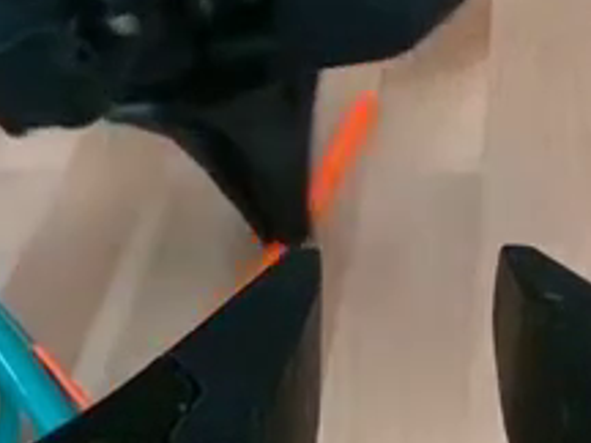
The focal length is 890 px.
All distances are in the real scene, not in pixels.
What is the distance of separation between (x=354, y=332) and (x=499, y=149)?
9.5cm

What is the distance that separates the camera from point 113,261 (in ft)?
1.165

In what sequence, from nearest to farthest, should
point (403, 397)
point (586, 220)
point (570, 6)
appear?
point (403, 397), point (586, 220), point (570, 6)

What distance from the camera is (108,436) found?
0.063 metres

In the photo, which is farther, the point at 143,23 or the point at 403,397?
the point at 403,397

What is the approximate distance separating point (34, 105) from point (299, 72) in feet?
0.261

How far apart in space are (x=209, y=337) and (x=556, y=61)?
0.319 meters

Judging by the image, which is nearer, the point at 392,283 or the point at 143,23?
the point at 143,23

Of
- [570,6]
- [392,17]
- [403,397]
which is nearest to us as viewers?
[392,17]

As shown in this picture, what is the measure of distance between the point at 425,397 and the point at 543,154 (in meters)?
0.110

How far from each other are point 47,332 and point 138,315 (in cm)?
3.6

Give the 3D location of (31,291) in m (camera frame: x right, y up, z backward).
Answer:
(-0.103, -0.027, -0.356)

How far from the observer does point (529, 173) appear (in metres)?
0.328

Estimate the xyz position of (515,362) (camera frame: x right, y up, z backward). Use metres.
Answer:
(0.024, -0.015, -0.096)

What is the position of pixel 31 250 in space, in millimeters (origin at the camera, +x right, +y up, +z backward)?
(-108, -11, -372)

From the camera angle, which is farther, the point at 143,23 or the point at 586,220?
the point at 586,220

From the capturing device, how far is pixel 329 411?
28.5cm

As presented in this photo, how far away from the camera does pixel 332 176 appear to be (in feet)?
1.163

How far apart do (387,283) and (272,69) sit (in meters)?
0.088

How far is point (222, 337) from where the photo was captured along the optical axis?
79mm

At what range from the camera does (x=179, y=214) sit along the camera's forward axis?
36.3cm

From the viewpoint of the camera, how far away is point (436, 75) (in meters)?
0.380

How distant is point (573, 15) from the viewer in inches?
15.06
